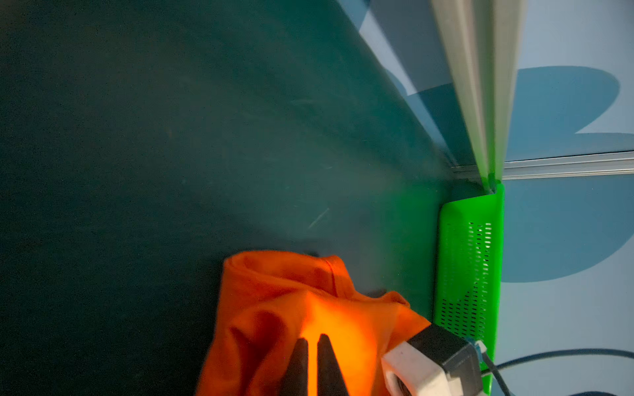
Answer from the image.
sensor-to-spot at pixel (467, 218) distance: 41 cm
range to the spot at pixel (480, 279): 38 cm
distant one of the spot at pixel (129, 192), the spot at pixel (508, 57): the spot at pixel (508, 57)
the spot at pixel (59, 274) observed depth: 6 cm
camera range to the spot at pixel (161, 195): 8 cm
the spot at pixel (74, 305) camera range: 6 cm
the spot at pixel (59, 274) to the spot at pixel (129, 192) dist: 3 cm
